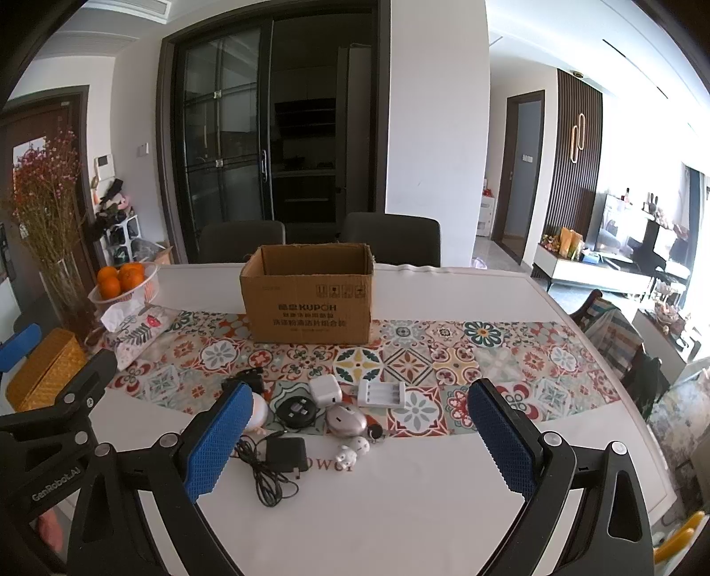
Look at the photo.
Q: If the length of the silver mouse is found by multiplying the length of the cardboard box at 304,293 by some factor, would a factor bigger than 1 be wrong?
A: Yes
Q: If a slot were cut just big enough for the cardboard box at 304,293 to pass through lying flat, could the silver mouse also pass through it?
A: Yes
